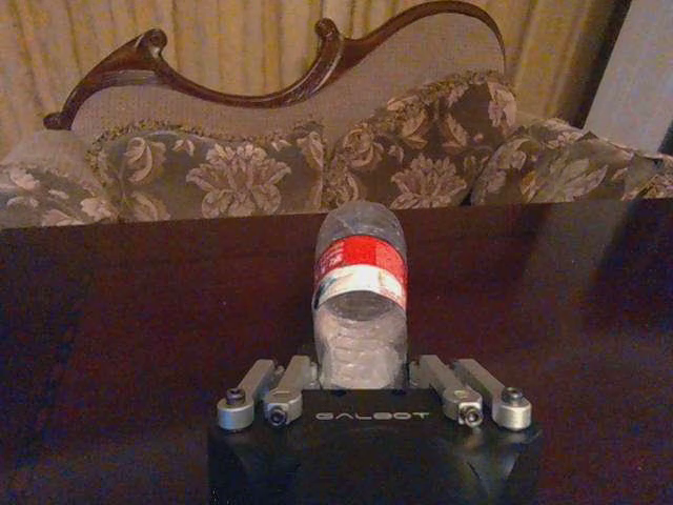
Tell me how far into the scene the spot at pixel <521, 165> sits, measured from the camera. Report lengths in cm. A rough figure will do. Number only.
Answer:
131
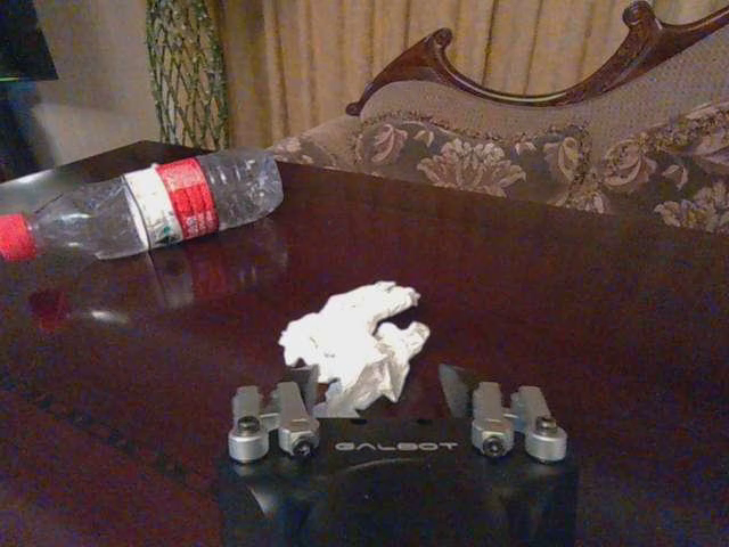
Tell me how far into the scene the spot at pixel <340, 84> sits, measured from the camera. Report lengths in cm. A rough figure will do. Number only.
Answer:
226
